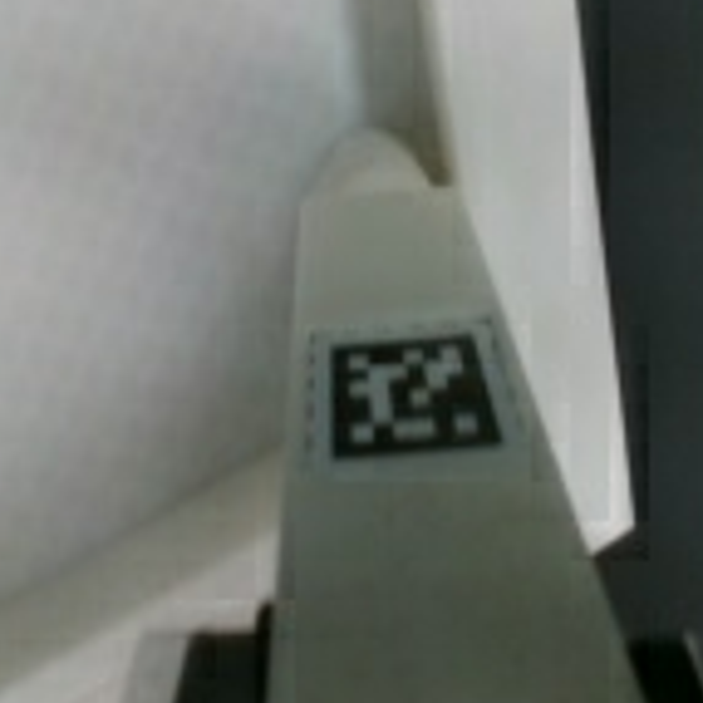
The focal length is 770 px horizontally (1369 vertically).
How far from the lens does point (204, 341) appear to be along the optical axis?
0.182 metres

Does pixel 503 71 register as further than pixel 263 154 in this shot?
No

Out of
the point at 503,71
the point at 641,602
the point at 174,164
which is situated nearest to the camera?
the point at 503,71

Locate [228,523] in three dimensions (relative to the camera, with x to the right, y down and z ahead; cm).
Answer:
(-2.7, 2.1, 17.5)

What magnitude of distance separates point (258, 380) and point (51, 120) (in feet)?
0.182

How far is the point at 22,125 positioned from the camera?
0.556 ft

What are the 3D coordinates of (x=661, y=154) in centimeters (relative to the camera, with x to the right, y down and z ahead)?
(7.6, -2.7, 18.7)

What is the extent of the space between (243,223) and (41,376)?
49 millimetres

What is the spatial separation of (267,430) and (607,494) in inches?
3.09

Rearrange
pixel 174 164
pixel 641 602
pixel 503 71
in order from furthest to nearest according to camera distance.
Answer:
1. pixel 641 602
2. pixel 174 164
3. pixel 503 71

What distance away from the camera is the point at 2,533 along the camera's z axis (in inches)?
7.30

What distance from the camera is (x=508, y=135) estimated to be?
155 millimetres

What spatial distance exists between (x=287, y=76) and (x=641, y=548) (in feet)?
0.383

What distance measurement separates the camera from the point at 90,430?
0.183 m

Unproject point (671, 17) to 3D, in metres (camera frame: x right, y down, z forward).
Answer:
(0.076, -0.045, 0.181)

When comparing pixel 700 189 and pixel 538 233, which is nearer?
pixel 538 233

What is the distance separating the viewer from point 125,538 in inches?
7.31

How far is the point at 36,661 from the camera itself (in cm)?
17.1

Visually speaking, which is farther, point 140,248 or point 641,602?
point 641,602

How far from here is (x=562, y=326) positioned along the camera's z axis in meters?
0.164

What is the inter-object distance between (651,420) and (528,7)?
81 mm

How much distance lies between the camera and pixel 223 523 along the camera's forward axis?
0.575ft

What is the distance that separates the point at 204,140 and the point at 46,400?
49 millimetres
